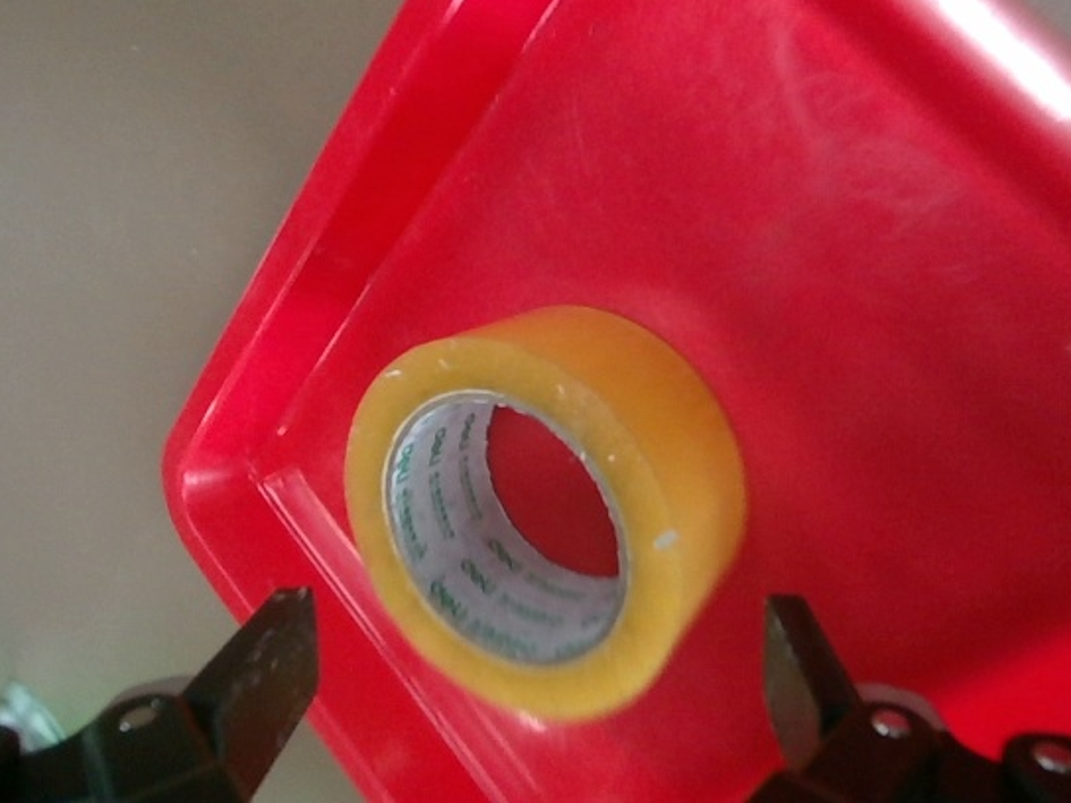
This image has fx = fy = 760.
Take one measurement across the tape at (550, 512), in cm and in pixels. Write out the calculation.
True size ≈ 12.1 cm
Edges: (368, 574), (739, 460)
Apparent size = √((739 - 368)² + (574 - 460)²) = 388 px
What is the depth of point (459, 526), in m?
0.258
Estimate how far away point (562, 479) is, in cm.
26.6
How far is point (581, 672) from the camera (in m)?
0.209
